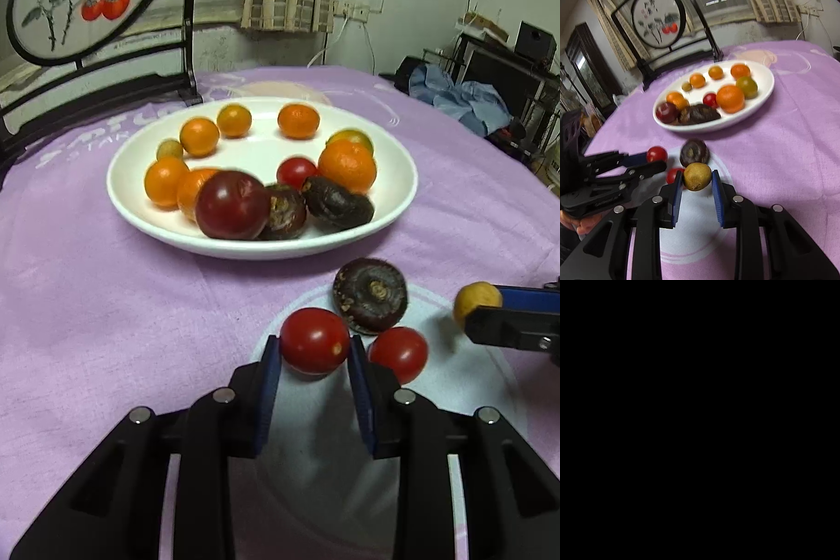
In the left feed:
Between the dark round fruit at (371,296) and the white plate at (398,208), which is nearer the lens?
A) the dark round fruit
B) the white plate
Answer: A
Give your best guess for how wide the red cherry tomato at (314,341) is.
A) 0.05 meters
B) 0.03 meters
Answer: B
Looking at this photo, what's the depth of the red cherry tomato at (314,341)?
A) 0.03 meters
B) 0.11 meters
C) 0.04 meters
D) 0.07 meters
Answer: B
